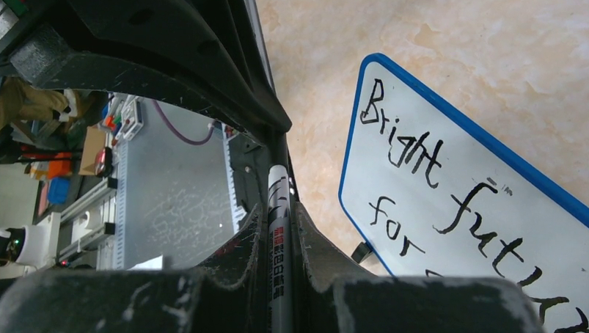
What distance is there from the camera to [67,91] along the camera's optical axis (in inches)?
108.77

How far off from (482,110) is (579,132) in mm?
86

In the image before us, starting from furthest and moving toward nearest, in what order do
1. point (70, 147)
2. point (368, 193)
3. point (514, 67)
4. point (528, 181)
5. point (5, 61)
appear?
1. point (70, 147)
2. point (514, 67)
3. point (368, 193)
4. point (528, 181)
5. point (5, 61)

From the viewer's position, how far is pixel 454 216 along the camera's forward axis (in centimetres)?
22.1

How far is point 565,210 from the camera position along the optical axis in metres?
0.15

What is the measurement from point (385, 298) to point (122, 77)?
113 millimetres

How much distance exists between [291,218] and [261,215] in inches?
0.45

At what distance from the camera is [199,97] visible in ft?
0.45

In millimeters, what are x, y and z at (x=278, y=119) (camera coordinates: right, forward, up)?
(-9, 174, 26)

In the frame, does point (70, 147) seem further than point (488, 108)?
Yes

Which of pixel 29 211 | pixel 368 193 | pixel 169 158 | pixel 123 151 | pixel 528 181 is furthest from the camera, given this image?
pixel 29 211

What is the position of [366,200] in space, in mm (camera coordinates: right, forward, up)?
(75, 330, -35)

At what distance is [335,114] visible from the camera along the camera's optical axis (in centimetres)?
46.7

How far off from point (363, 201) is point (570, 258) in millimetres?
189

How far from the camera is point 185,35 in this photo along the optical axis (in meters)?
0.10

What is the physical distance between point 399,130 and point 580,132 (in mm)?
196

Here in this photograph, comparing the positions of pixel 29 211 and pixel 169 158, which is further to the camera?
pixel 29 211

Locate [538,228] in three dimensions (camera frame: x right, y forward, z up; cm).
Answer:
(12.9, 16.7, -3.3)

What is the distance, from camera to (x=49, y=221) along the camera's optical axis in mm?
886

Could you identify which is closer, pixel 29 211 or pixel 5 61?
pixel 5 61

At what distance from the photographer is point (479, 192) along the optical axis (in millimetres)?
194

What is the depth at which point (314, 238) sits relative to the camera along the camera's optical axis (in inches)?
3.82

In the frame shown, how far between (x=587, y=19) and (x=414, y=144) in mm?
255
